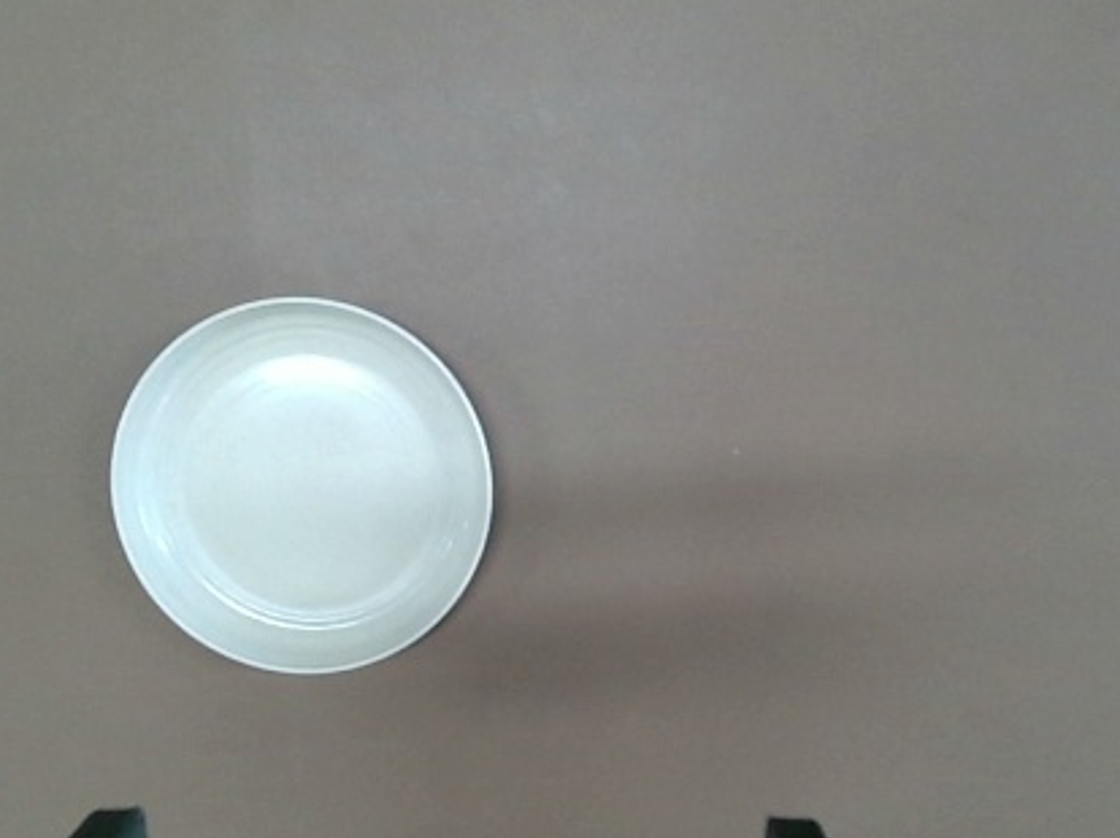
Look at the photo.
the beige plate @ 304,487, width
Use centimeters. 19.9cm
